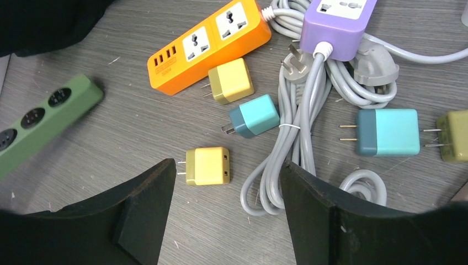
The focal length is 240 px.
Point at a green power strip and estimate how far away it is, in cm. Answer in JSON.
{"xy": [70, 101], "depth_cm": 33.6}
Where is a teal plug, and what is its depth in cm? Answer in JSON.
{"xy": [254, 117], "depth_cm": 23.4}
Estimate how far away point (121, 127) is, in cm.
34.8
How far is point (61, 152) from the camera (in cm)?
38.3
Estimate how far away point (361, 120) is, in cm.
21.4
